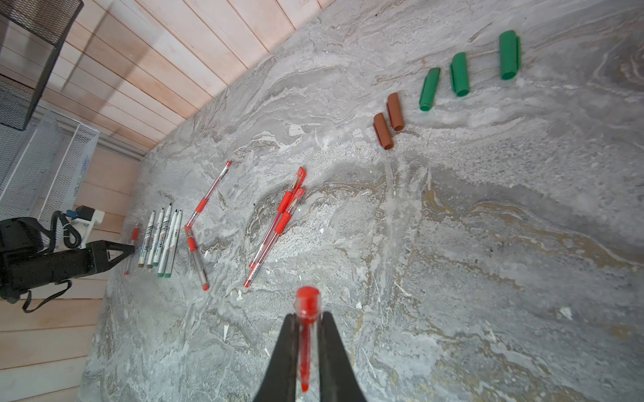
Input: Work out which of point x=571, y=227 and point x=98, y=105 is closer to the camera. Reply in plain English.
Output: In this photo, of point x=571, y=227 and point x=98, y=105, the one closer to the camera is point x=571, y=227.
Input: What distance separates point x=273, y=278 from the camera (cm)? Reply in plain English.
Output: Point x=273, y=278 lies at roughly 29.3 cm from the camera.
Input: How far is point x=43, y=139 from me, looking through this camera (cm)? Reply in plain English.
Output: As far as I can tell, point x=43, y=139 is 57.4 cm from the camera.
